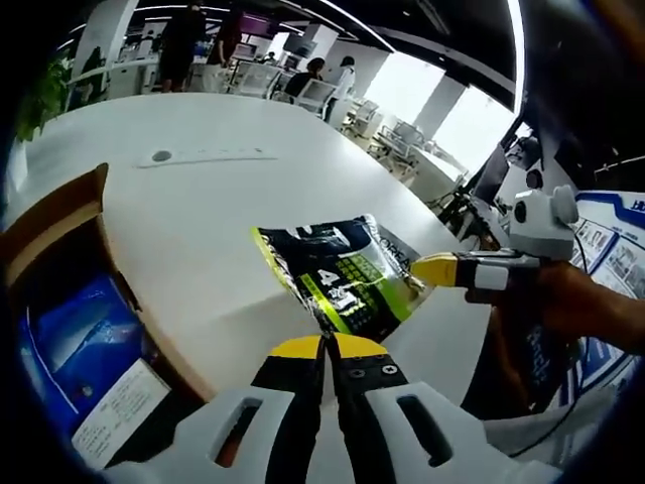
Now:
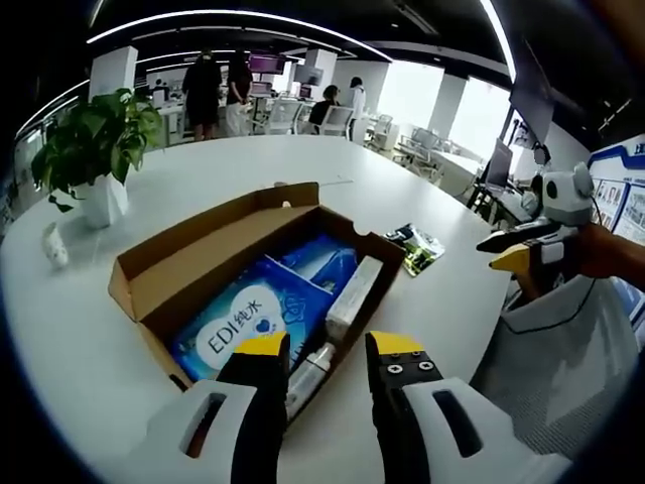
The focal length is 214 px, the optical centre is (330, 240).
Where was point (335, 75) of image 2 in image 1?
[330, 53]
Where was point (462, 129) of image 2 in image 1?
[449, 134]
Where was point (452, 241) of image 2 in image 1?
hidden
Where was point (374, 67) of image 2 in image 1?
[373, 53]
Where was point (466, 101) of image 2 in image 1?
[460, 107]
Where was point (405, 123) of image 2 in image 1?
[390, 114]
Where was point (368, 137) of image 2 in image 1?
[347, 121]
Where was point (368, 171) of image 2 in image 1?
[310, 149]
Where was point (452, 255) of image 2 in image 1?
hidden
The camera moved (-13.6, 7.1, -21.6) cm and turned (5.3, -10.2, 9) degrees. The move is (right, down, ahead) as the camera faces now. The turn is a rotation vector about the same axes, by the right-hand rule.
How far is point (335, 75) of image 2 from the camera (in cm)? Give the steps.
In image 1: (330, 53)
Lens distortion: too large to triangulate
Depth by eye ≈ 539.3 cm
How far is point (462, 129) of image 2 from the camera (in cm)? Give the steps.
In image 1: (449, 134)
Lens distortion: too large to triangulate
Depth by eye ≈ 376.2 cm
